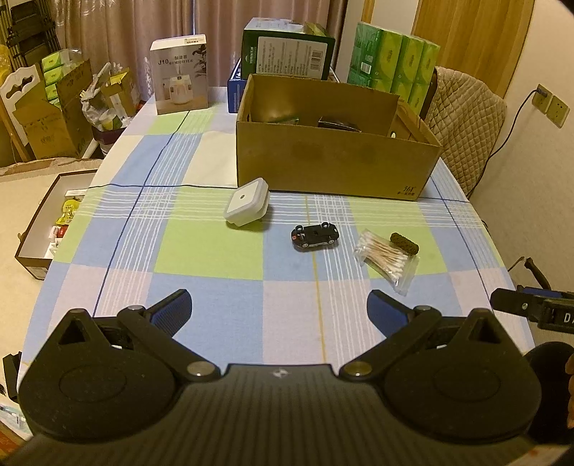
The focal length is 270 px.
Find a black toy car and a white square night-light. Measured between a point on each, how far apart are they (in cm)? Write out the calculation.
Black toy car: at (315, 235), depth ~ 36.7 cm
White square night-light: at (247, 206), depth ~ 35.3 cm
Gap in the image plane ~ 9.9 cm
Depth gap = 36.7 - 35.3 = 1.4 cm
Distance = sqrt(gap in the image plane**2 + depth gap**2) = sqrt(9.9**2 + 1.4**2) = 10.0 cm
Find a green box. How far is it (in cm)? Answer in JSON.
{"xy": [287, 53], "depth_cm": 49.6}
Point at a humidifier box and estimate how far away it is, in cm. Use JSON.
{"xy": [179, 73], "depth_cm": 51.8}
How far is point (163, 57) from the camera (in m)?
0.47
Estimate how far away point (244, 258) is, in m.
0.35
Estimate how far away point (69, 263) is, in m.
0.31
